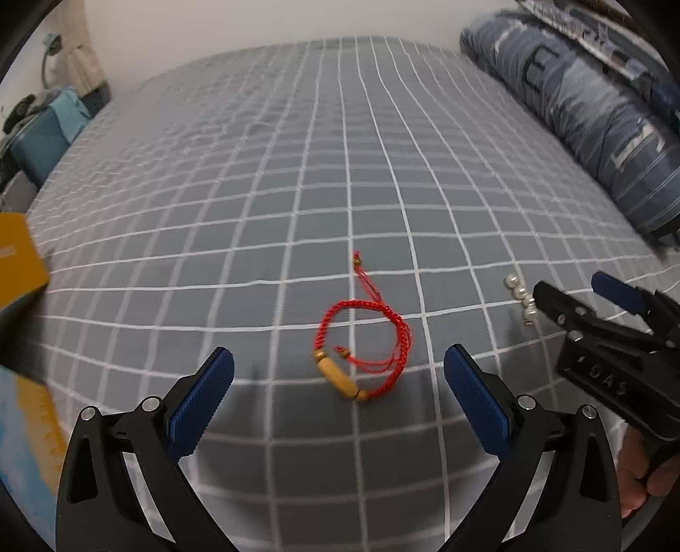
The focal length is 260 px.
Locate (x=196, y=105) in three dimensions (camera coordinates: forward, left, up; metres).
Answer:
(0.441, 0.328, 0.404)

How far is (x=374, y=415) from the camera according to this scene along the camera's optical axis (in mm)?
133

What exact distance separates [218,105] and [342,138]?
0.34 metres

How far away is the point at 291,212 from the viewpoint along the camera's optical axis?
0.23 metres

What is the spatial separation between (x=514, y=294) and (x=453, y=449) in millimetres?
126

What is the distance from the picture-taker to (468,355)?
0.316ft

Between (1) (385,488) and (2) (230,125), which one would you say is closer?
(1) (385,488)

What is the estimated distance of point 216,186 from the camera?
0.26 meters

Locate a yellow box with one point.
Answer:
(17, 262)

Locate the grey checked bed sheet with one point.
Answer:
[297, 191]

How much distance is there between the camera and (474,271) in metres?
0.19

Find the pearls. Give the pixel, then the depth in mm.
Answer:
(520, 297), 169 mm

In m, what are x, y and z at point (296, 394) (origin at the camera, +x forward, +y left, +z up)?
(0.140, 0.024, -0.067)

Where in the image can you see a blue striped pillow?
[594,119]

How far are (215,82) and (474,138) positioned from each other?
646 mm

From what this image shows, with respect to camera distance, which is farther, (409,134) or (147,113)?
(147,113)

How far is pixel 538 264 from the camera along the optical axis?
191 millimetres

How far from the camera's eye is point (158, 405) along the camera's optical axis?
0.06m

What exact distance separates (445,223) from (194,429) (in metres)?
0.23

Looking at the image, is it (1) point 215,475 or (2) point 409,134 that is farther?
(2) point 409,134

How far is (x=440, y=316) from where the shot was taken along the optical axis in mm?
167

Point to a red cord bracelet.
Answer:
(365,335)
